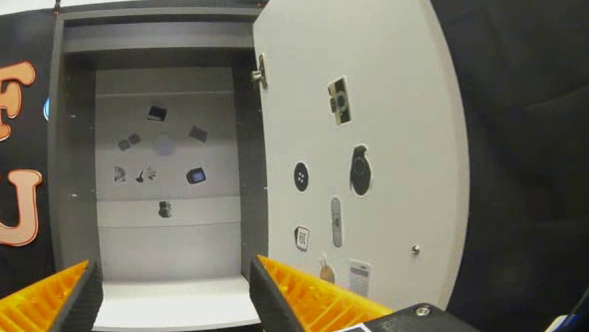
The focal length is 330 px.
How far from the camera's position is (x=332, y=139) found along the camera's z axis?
34.3 centimetres

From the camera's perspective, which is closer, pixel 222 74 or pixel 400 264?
pixel 400 264

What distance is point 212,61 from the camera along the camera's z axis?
25.78 inches

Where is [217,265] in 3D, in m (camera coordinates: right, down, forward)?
(-0.165, 0.274, 0.732)

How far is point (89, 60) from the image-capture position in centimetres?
49.6

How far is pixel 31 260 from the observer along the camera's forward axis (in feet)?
2.241

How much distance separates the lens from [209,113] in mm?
754

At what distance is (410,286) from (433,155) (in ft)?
0.369

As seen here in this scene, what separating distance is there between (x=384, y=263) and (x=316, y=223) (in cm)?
12.5

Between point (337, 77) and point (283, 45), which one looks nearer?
point (337, 77)

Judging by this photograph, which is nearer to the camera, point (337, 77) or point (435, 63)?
point (435, 63)

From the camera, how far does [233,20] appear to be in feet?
1.731

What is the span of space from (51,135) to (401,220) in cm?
44.0

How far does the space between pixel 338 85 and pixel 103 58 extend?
1.501ft

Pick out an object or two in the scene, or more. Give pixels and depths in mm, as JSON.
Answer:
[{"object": "white shelf", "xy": [176, 306], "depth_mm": 552}, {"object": "shoe cabinet", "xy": [168, 174], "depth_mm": 699}]

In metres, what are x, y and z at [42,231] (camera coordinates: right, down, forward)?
(-0.675, 0.243, 0.699)

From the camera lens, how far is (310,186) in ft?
1.269

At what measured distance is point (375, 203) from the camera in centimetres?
28.1
